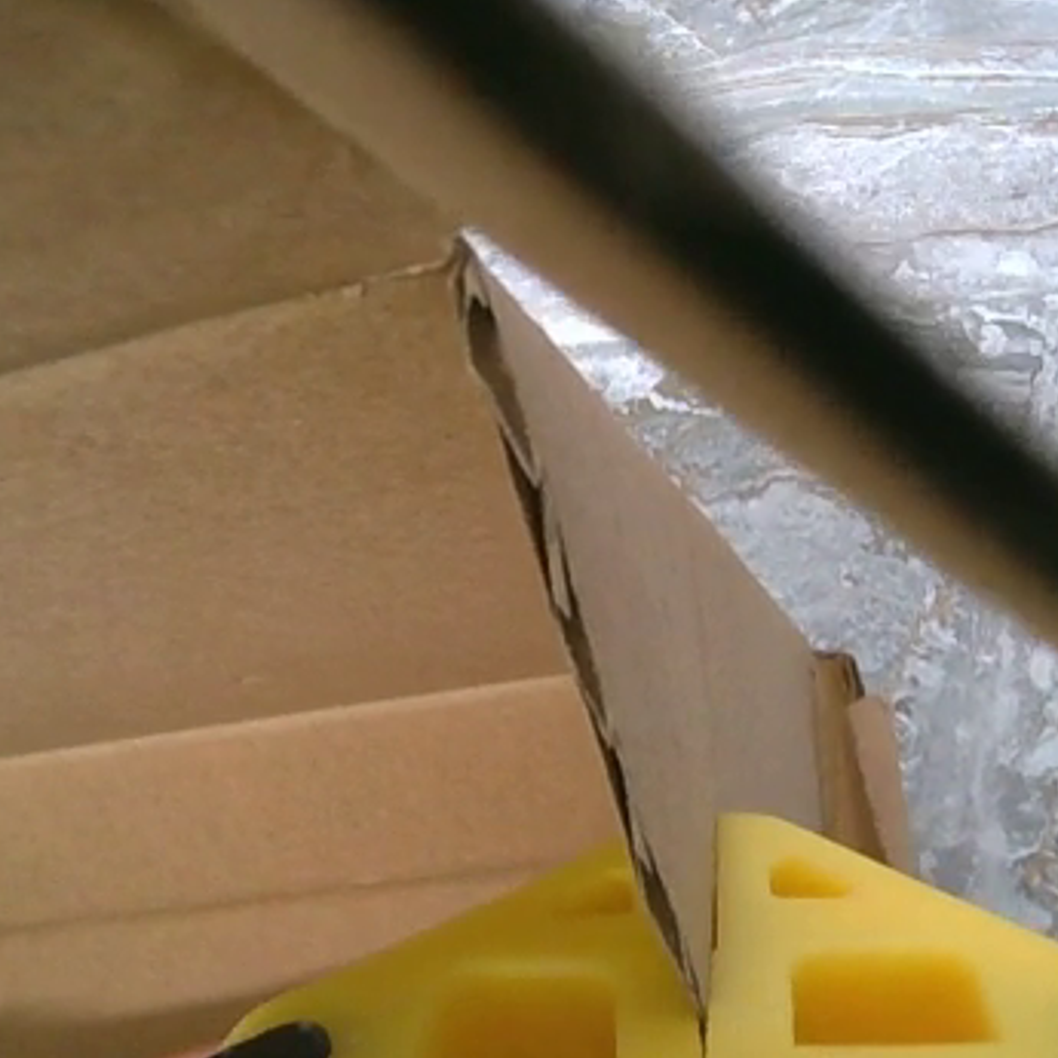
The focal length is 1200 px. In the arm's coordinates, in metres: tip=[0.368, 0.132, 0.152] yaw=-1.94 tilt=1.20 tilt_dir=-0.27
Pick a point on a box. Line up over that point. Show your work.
Box: pixel (44, 292)
Spot straight below the gripper: (704, 893)
Offset right in the picture ≈ -0.031 m
Offset up in the picture ≈ 0.023 m
Picture right, in the arm's axes = (cos(yaw), sin(yaw)) = (cos(-1.94), sin(-1.94)) = (-0.361, -0.933)
Picture up, in the arm's axes = (-sin(yaw), cos(yaw)) = (0.933, -0.361)
Move = offset right × picture right + offset up × picture up = -0.031 × (-0.361, -0.933) + 0.023 × (0.933, -0.361) = (0.033, 0.021) m
New position = tip + move = (0.368, 0.132) + (0.033, 0.021) = (0.401, 0.153) m
Length of the move = √(0.033² + 0.021²) = 0.039 m
Lined up already (within 0.02 m)? 0.039 ≥ 0.02, so no
